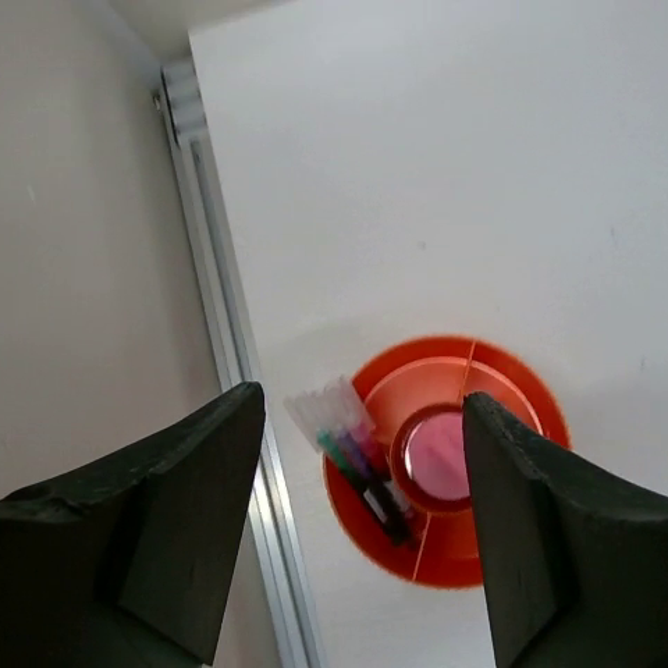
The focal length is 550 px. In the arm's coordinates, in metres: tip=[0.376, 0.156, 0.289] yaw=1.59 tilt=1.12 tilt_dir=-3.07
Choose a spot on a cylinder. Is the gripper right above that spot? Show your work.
Cylinder: at (436, 452)
Where the gripper would land: (401, 434)
Gap right in the picture ≈ 0.018 m
Gap up in the picture ≈ -0.009 m
Picture right, in the arm's axes = (cos(yaw), sin(yaw)) = (cos(1.59), sin(1.59)) = (-0.019, 1.000)
Picture up, in the arm's axes = (-sin(yaw), cos(yaw)) = (-1.000, -0.019)
Move = gap right × picture right + gap up × picture up = 0.018 × (-0.019, 1.000) + (-0.009) × (-1.000, -0.019) = (0.009, 0.018) m
Target = tip + move = (0.376, 0.156) + (0.009, 0.018) = (0.385, 0.174) m
Length of the move = √(0.009² + 0.018²) = 0.02012 m
Lined up (within 0.02 m)? 0.02012 ≥ 0.02, so no
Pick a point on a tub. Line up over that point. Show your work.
Tub: at (455, 546)
Where the gripper would land: (401, 434)
Gap right in the picture ≈ 0.028 m
Gap up in the picture ≈ -0.065 m
Picture right, in the arm's axes = (cos(yaw), sin(yaw)) = (cos(1.59), sin(1.59)) = (-0.019, 1.000)
Picture up, in the arm's axes = (-sin(yaw), cos(yaw)) = (-1.000, -0.019)
Move = gap right × picture right + gap up × picture up = 0.028 × (-0.019, 1.000) + (-0.065) × (-1.000, -0.019) = (0.064, 0.029) m
Target = tip + move = (0.376, 0.156) + (0.064, 0.029) = (0.440, 0.185) m
Length of the move = √(0.064² + 0.029²) = 0.070 m
Lined up before moving (within 0.02 m)? 0.070 ≥ 0.02, so no
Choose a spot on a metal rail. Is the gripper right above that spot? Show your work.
Metal rail: at (230, 362)
Where the gripper would land: (401, 434)
Gap right in the picture ≈ -0.163 m
Gap up in the picture ≈ 0.072 m
Picture right, in the arm's axes = (cos(yaw), sin(yaw)) = (cos(1.59), sin(1.59)) = (-0.019, 1.000)
Picture up, in the arm's axes = (-sin(yaw), cos(yaw)) = (-1.000, -0.019)
Move = gap right × picture right + gap up × picture up = -0.163 × (-0.019, 1.000) + 0.072 × (-1.000, -0.019) = (-0.069, -0.164) m
Target = tip + move = (0.376, 0.156) + (-0.069, -0.164) = (0.307, -0.008) m
Length of the move = √((-0.069)² + (-0.164)²) = 0.178 m
Lined up (within 0.02 m)? 0.178 ≥ 0.02, so no
